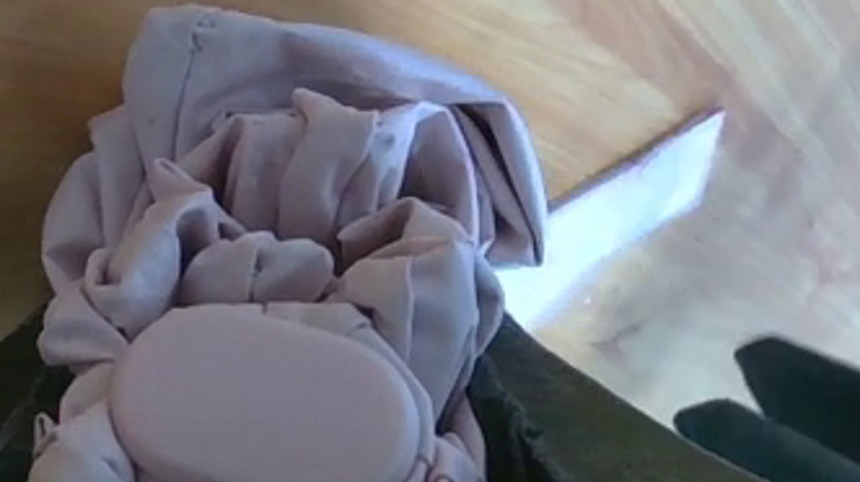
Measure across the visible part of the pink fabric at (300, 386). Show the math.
Real size ≈ 3.5 cm
Edges: (66, 366), (464, 401)
Apparent size = √((464 − 66)² + (401 − 366)²) = 400 px
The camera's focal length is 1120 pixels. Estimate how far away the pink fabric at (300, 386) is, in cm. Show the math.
Depth = focal length × real size / apparent size = 1120 × 3.5 / 400 = 9.8 cm
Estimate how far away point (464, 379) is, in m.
0.10
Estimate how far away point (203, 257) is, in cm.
10.3
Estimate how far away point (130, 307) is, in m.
0.10
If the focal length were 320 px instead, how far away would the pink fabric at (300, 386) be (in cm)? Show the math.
Depth = focal length × real size / apparent size = 320 × 3.5 / 400 = 2.8 cm
